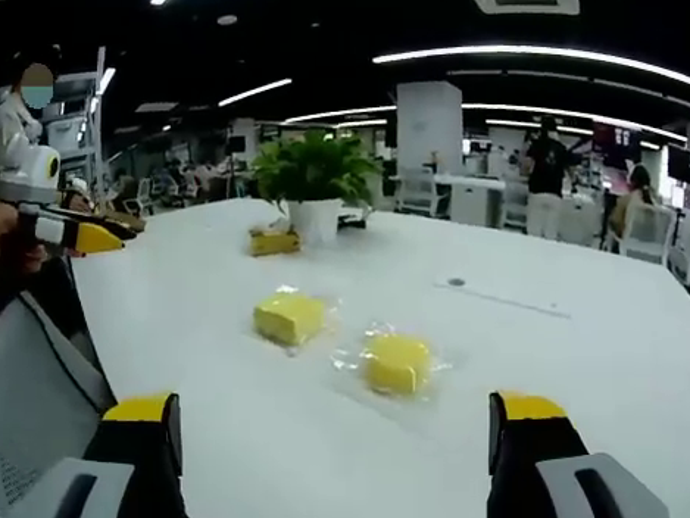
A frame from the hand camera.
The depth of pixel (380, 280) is 64.0 cm.
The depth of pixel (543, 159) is 227.7 cm.
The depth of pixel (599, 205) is 230.8 cm.
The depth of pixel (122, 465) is 5.2 cm.
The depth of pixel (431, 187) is 328.7 cm.
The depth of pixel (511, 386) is 31.6 cm.
